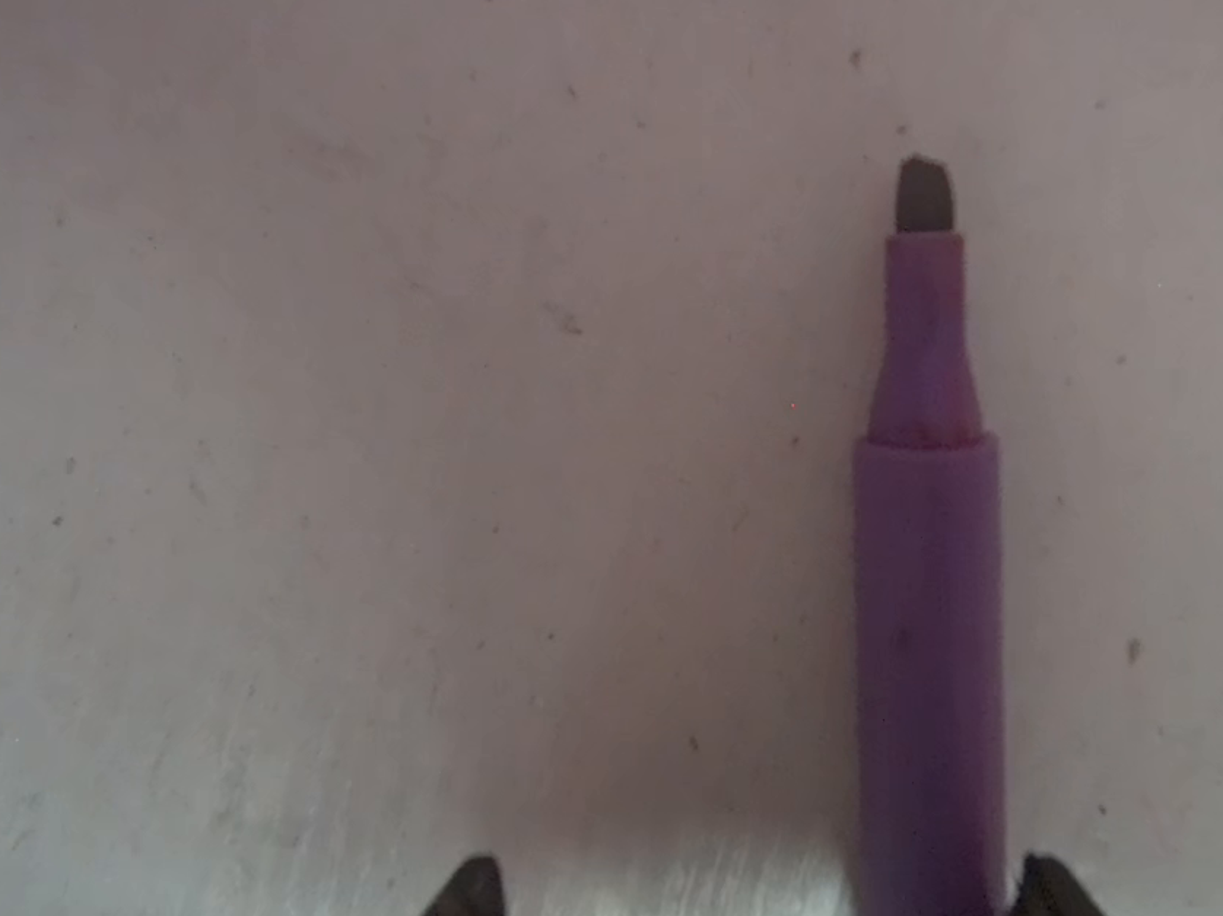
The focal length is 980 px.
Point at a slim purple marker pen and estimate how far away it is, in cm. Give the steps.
Pixel: (928, 457)
Opposite edges: (858, 707), (1001, 705)
Size in the image = √((1001 − 858)² + (707 − 705)²) = 143 px
Physical size ≈ 1.5 cm
Distance = focal length × physical size / size in the image = 980 × 1.5 / 143 = 10.3 cm
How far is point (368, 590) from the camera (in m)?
0.106
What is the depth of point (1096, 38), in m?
0.102
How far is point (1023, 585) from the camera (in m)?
0.108
